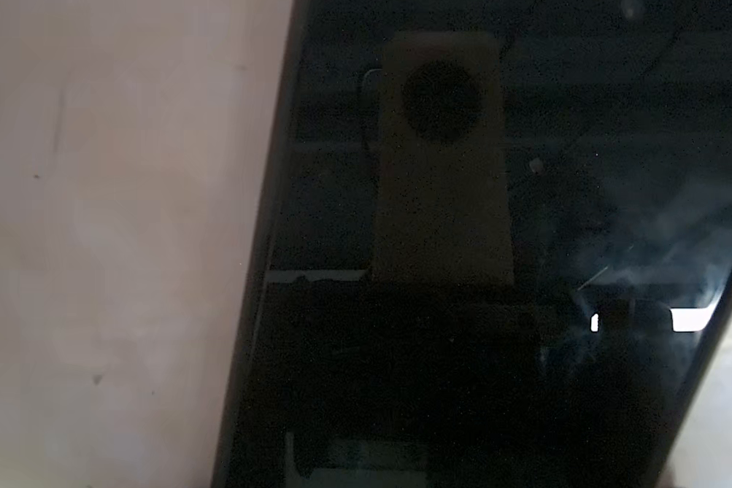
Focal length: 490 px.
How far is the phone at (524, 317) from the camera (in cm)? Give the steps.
True size ≈ 7.8 cm
Edges: (251, 269), (712, 350)
Size in the image = √((712 - 251)² + (350 - 269)²) = 468 px
Depth = focal length · true size / size in the image = 490 · 7.8 / 468 = 8.2 cm
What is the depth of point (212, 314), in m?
0.088
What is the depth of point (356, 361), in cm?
8.3
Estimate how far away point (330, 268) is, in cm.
7.9
